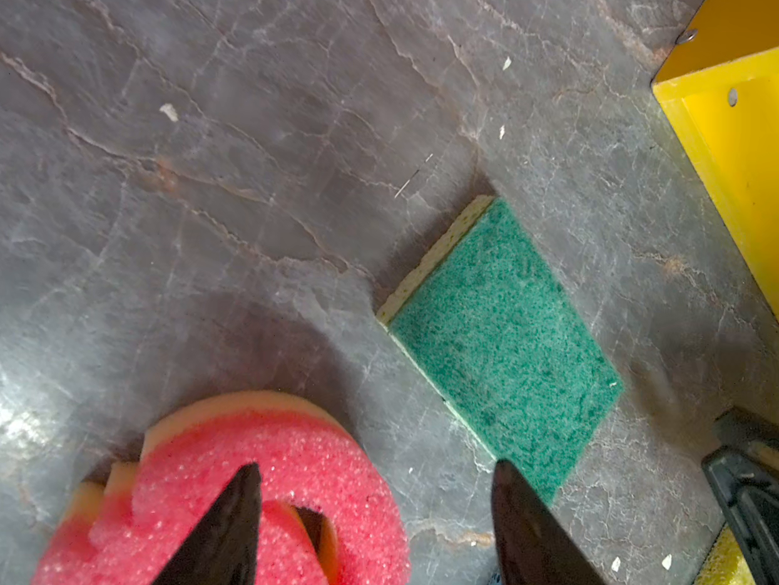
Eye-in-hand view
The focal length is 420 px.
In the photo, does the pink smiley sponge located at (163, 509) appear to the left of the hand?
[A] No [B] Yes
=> [B]
